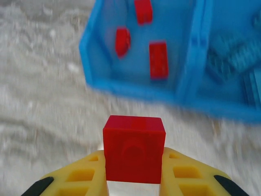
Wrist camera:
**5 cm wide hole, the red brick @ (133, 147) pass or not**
Yep.

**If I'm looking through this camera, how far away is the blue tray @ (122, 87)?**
The blue tray @ (122, 87) sits about 24.8 cm away.

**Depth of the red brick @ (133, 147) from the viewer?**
7.8 cm or so.

